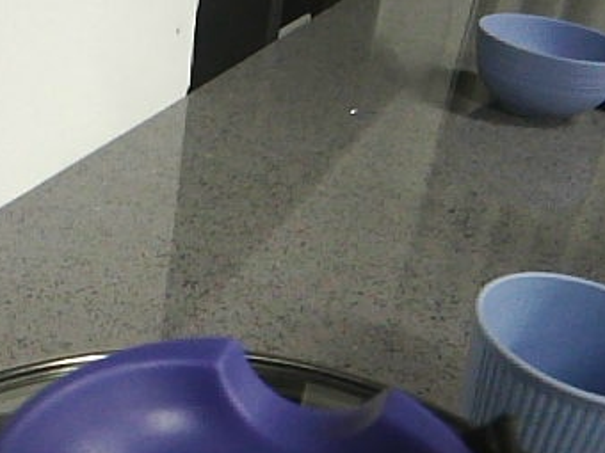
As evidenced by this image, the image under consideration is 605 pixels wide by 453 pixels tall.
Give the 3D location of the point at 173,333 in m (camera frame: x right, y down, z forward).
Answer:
(-0.069, 0.057, 0.462)

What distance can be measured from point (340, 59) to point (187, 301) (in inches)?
19.13

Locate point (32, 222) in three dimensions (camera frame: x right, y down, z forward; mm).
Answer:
(-165, -2, 528)

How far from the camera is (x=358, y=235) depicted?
0.59m

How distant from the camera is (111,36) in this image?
1.994 feet

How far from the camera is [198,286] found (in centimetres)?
50.4

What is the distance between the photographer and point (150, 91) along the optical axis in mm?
694

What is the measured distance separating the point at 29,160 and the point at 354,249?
0.22 metres

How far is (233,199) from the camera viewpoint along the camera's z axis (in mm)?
606

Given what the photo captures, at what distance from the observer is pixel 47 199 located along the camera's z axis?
21.90 inches

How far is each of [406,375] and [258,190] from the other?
20.7 cm

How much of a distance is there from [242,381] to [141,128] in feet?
1.95

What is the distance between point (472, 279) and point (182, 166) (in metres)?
0.22

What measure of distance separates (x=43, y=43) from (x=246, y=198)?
0.17 meters

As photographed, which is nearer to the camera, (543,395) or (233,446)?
(233,446)

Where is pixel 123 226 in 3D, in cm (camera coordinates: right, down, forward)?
(-11.3, 0.0, 54.5)

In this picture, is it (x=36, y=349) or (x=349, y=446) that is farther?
(x=36, y=349)

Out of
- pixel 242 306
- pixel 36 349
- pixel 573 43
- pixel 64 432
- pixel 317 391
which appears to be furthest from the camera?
pixel 573 43

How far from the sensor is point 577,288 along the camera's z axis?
37.2 centimetres

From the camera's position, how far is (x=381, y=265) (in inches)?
22.17

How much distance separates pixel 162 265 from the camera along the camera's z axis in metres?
0.52

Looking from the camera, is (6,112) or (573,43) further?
(573,43)

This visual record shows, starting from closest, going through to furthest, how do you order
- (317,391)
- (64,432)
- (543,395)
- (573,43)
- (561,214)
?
(64,432) → (317,391) → (543,395) → (561,214) → (573,43)
